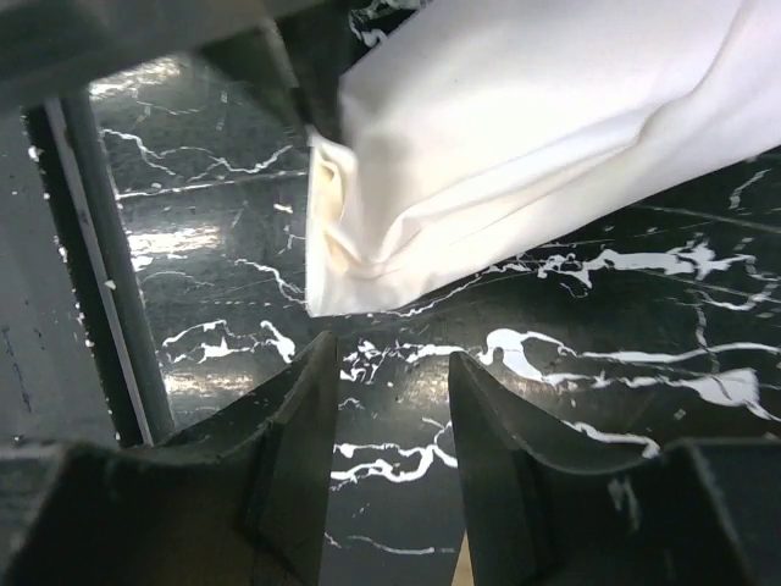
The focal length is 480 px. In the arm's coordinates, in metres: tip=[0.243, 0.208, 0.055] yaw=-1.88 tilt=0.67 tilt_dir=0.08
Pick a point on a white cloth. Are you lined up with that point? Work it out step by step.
White cloth: at (505, 122)
Where the gripper would land, going straight down: (425, 316)
Offset right in the image ~ 0.029 m
Offset up in the image ~ 0.073 m
Image right, in the arm's axes = (cos(yaw), sin(yaw)) = (cos(-1.88), sin(-1.88)) = (-0.304, -0.953)
Image up, in the arm's axes = (-sin(yaw), cos(yaw)) = (0.953, -0.304)
Move = offset right * image right + offset up * image up = 0.029 * (-0.304, -0.953) + 0.073 * (0.953, -0.304) = (0.061, -0.050) m
New position = tip + move = (0.243, 0.208) + (0.061, -0.050) = (0.304, 0.158) m
Distance to move = sqrt(0.061**2 + (-0.050)**2) = 0.079 m
Lined up (within 0.02 m)? 0.079 >= 0.02, so no
